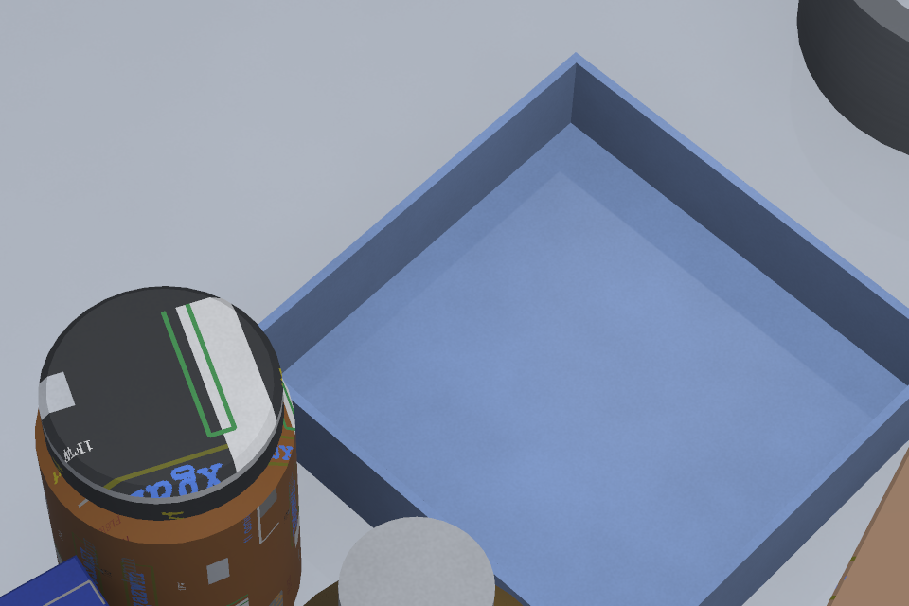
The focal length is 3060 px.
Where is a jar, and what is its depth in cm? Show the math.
Location: (171, 453)
Opposite edges: (37, 454), (295, 442)
Apparent span = sqrt((295 - 37)**2 + (454 - 442)**2) = 258 px
True span ~ 6.0 cm
Depth = focal length * true span / apparent span = 3060 * 6.0 / 258 = 71.2 cm
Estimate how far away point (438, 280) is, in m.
0.824
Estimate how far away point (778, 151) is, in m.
0.852
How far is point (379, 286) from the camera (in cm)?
82.1
